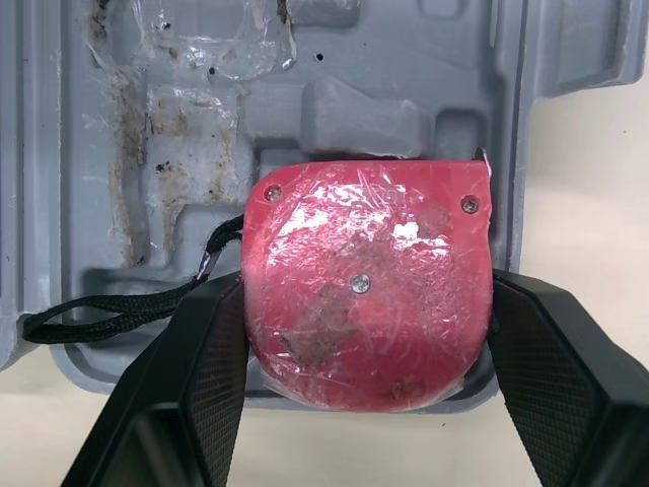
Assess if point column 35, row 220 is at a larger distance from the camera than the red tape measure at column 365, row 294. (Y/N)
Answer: Y
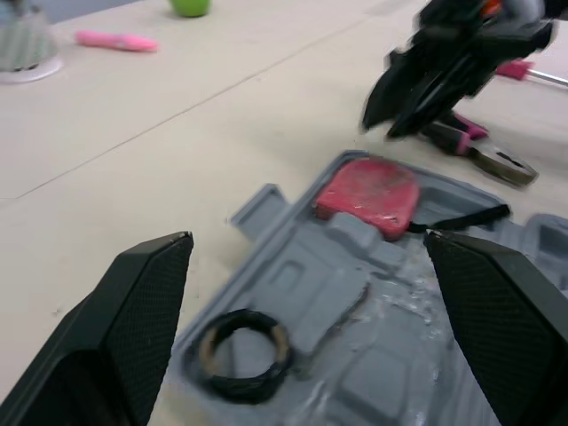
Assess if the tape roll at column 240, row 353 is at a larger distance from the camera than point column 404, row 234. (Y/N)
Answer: N
